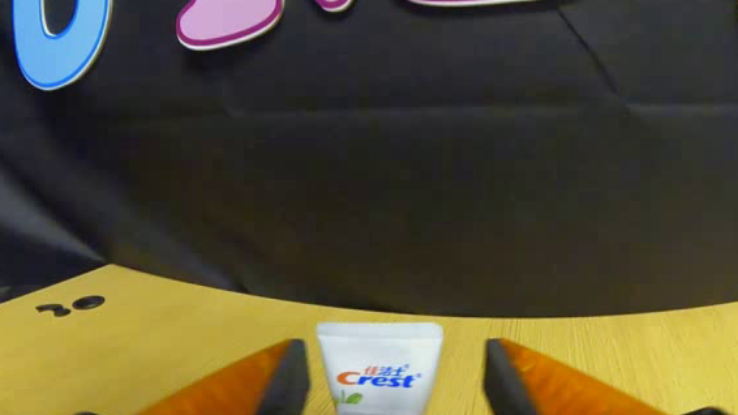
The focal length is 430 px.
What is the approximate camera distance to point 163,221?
0.504 meters

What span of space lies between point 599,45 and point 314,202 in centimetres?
29.1

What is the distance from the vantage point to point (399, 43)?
298mm

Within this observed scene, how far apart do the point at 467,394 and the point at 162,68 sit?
17.27 inches

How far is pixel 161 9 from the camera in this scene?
1.127 ft

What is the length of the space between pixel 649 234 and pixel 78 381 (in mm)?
554

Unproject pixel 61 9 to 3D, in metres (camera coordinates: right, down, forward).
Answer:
(-0.404, -0.268, 0.376)

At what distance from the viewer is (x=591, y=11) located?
243 mm

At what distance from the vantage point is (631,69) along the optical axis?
0.827 ft

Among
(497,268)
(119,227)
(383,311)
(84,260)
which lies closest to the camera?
(497,268)

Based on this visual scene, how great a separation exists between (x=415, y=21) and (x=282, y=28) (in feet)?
0.373

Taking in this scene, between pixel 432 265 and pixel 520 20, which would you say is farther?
pixel 432 265

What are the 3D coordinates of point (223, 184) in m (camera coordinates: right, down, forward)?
(-0.153, -0.024, 0.425)

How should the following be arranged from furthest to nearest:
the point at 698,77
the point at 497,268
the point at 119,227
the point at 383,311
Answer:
the point at 119,227 > the point at 383,311 > the point at 497,268 > the point at 698,77

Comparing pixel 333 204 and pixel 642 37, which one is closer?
pixel 642 37

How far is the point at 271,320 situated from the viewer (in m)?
0.450

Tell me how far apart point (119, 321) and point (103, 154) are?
9.63 inches

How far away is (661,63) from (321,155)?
0.297 metres

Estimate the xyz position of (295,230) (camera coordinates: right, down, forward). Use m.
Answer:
(-0.075, 0.027, 0.424)

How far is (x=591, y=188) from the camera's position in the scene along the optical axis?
304mm

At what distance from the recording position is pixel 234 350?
389 mm

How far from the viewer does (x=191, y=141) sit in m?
0.410

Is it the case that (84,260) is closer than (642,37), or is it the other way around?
(642,37)
